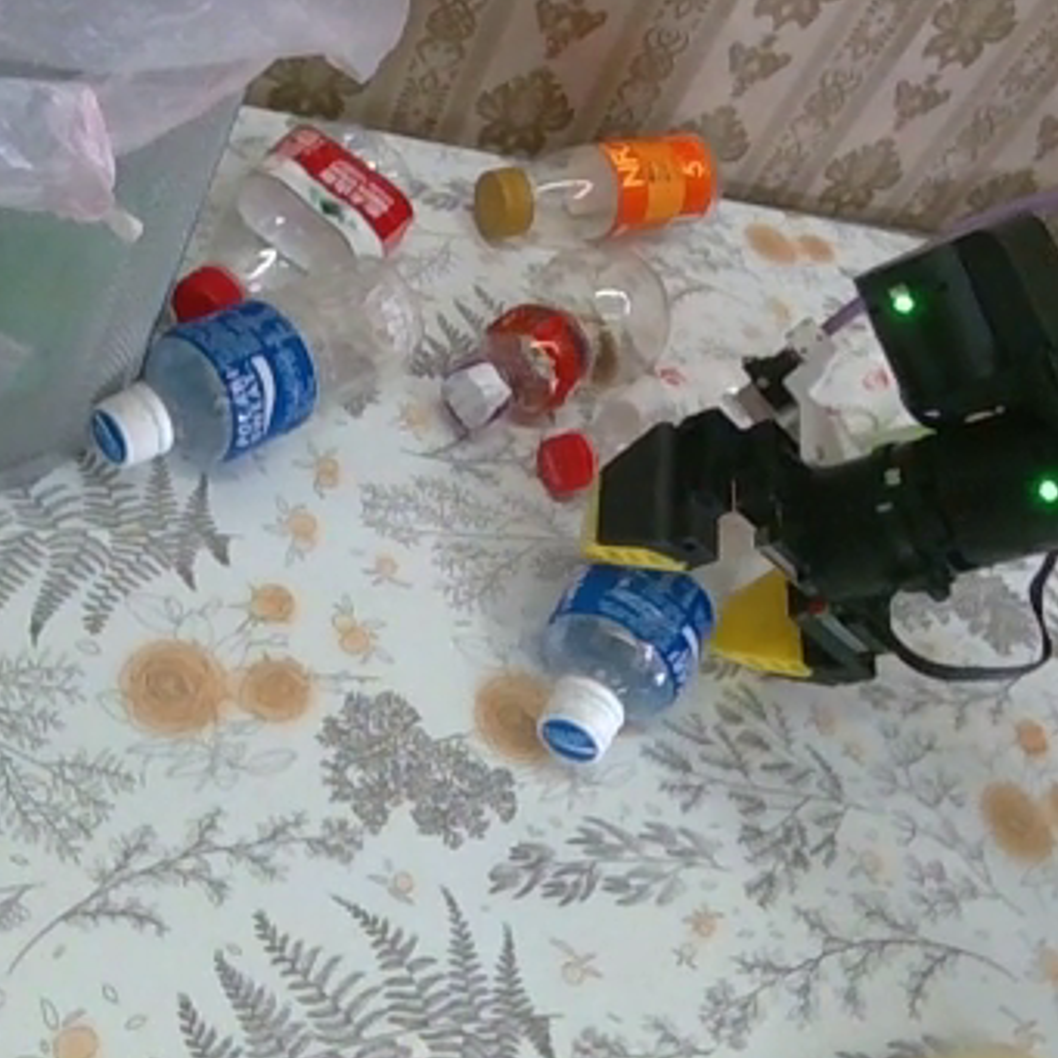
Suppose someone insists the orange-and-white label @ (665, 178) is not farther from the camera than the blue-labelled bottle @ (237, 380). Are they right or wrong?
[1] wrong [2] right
[1] wrong

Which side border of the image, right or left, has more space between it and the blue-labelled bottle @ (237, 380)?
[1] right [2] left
[1] right

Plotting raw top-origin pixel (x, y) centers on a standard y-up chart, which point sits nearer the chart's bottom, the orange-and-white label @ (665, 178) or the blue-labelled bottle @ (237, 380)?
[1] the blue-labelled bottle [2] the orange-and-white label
[2] the orange-and-white label

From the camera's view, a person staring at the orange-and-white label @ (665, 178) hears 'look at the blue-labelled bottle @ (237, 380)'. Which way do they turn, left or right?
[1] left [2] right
[1] left

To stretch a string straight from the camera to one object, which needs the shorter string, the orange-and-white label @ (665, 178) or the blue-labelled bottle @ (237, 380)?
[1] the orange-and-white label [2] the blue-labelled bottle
[2] the blue-labelled bottle

